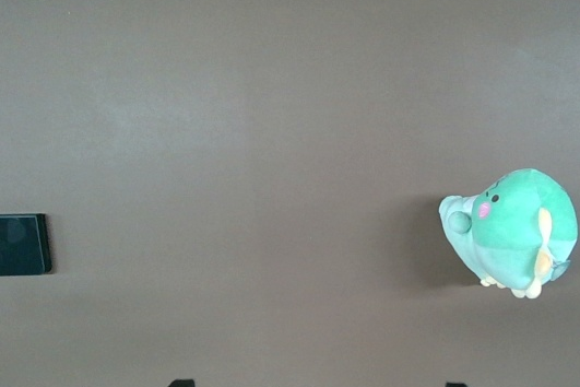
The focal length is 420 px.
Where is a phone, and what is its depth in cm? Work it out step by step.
Position in the image: (22, 245)
Edges: (24, 214), (26, 275)
Span in pixels = √((26 - 24)² + (275 - 214)²) = 61 px
Actual span ≈ 8.3 cm
Distance from the camera = focal length · actual span / span in pixels = 420 · 8.3 / 61 = 57.1 cm
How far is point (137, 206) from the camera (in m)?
0.576
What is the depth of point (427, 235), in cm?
59.0
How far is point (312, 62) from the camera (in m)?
0.548
